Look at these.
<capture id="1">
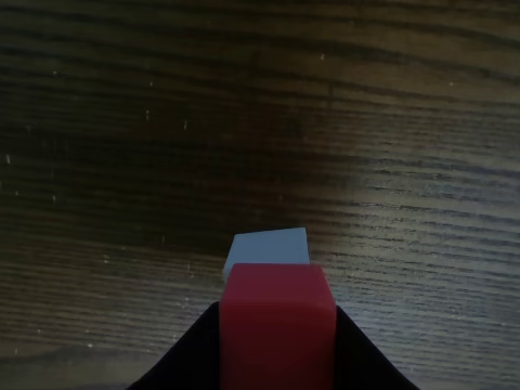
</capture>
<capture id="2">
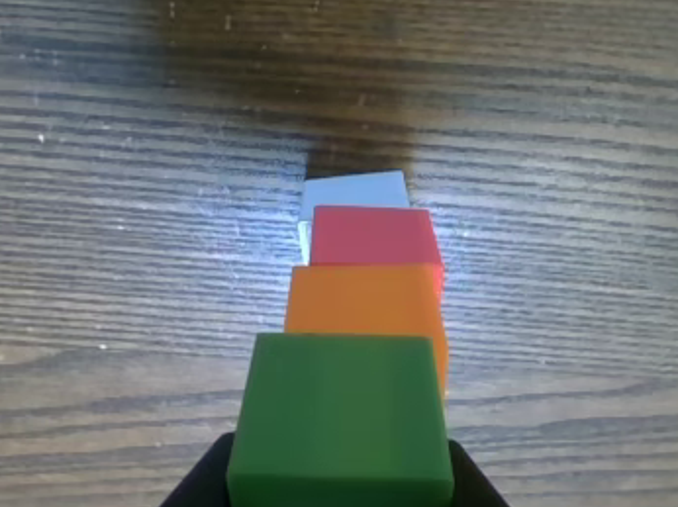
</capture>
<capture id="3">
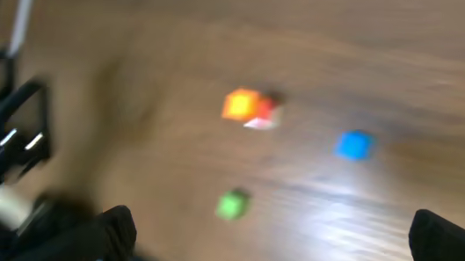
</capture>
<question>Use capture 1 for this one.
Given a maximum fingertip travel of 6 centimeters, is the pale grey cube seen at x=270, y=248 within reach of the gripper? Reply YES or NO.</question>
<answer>YES</answer>
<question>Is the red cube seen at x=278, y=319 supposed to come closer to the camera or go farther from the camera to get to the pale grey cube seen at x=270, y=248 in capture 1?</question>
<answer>farther</answer>
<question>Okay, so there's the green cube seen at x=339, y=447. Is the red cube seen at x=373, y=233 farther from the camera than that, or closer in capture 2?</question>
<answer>farther</answer>
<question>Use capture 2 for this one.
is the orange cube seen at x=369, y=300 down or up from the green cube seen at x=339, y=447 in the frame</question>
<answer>up</answer>
